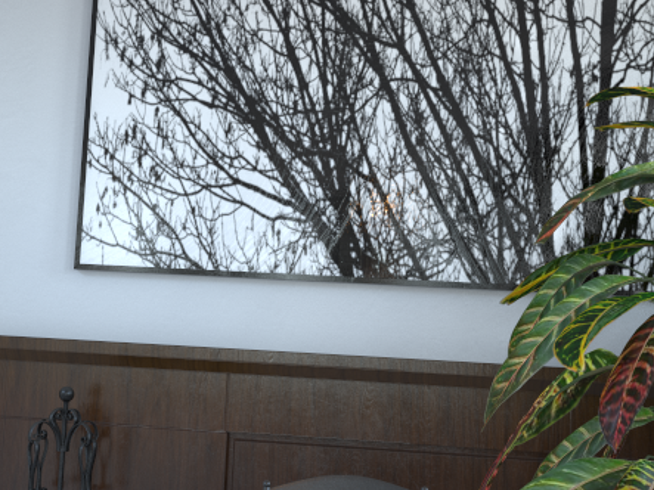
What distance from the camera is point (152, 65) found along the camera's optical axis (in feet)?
16.8

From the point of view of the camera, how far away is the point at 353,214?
501cm

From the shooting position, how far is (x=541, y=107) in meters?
4.98

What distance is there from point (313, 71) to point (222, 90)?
0.37 meters

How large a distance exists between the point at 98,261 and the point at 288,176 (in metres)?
0.82

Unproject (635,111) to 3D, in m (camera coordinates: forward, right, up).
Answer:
(4.95, 1.15, 0.50)

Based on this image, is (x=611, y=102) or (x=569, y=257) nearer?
(x=569, y=257)

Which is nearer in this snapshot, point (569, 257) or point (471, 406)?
point (569, 257)

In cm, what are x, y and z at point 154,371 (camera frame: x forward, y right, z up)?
(503, -66, -48)

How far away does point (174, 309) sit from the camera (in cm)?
508

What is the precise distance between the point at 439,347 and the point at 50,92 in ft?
6.02

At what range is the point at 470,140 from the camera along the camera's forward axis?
4994 mm

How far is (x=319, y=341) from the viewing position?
502cm

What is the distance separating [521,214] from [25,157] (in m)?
1.96

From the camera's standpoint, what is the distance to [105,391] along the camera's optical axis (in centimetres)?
504

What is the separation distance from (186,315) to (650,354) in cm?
214

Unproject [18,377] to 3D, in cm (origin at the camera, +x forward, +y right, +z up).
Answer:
(507, -120, -51)

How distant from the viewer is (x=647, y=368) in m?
3.41

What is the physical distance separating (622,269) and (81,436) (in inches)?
84.0

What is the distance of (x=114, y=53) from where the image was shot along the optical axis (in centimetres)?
513
